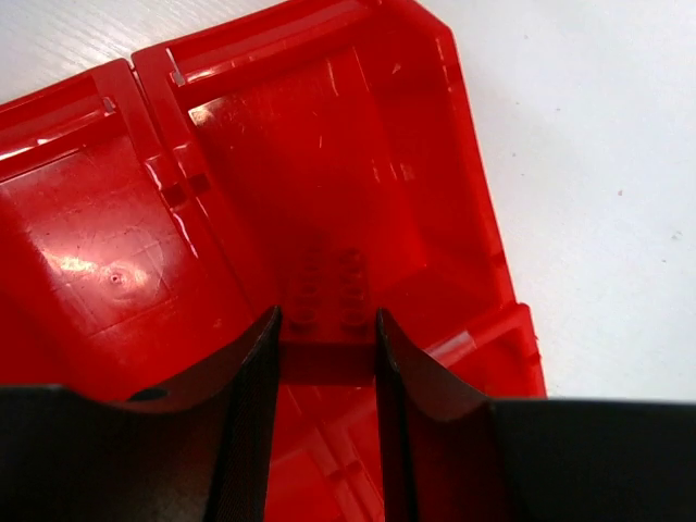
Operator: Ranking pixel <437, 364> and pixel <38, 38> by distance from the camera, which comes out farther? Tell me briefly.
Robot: Pixel <38, 38>.
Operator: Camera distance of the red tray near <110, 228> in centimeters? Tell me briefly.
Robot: Approximately 21.9cm.
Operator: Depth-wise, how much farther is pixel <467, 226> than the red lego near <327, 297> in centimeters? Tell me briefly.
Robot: About 6.9cm further away.
